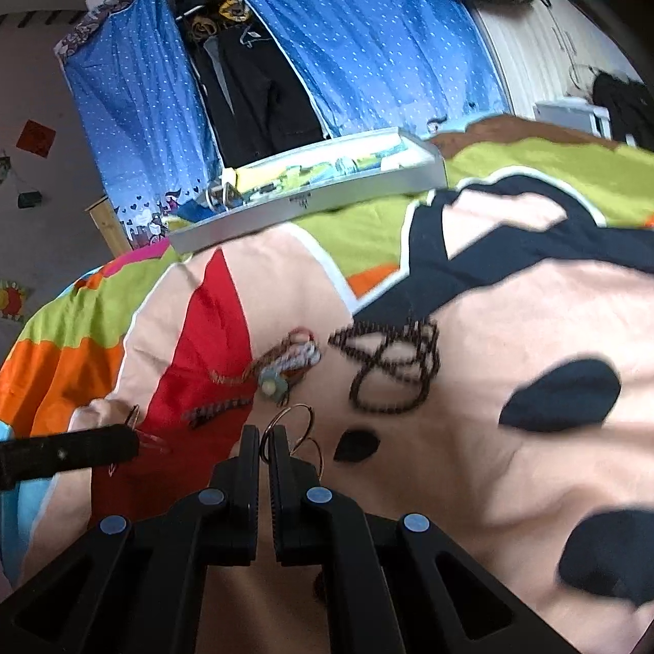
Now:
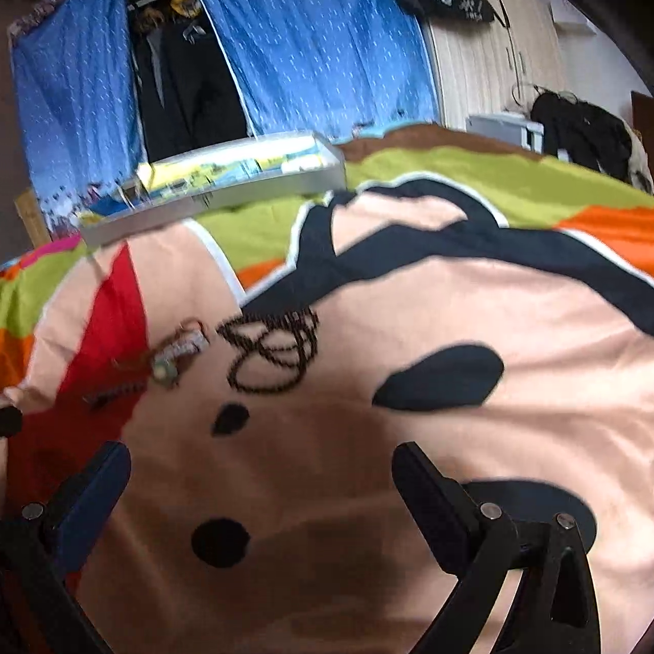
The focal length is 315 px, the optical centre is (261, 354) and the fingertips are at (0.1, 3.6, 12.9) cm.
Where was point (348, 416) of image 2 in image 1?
[477, 439]
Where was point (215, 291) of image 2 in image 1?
[324, 299]
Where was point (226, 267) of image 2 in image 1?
[334, 273]
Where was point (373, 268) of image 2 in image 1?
[489, 273]
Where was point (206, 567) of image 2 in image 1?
[327, 613]
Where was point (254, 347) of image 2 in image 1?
[374, 361]
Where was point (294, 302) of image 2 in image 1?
[412, 311]
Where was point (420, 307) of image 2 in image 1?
[540, 316]
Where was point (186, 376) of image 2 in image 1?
[296, 391]
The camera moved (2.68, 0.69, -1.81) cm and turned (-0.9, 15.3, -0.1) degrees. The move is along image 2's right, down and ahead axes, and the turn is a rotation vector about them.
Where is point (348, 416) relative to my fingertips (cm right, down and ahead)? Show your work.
Same point in image 1: (477, 439)
Lens distortion: too large to triangulate
Depth ≈ 17.6 cm
Right of the camera ≈ 5.1 cm
Down from the camera ≈ 3.6 cm
Offset = (right, down, depth) - fingertips = (5.1, 3.6, 17.6) - (0.1, 3.6, 12.9) = (5.0, 0.0, 4.7) cm
Between the fingers? no
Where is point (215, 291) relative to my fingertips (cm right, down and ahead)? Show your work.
Same point in image 1: (324, 299)
Lens distortion: too large to triangulate
Depth ≈ 30.7 cm
Right of the camera ≈ -4.6 cm
Down from the camera ≈ -6.3 cm
Offset = (right, down, depth) - fingertips = (-4.6, -6.3, 30.7) - (0.1, 3.6, 12.9) = (-4.7, -9.9, 17.8) cm
Between the fingers? no
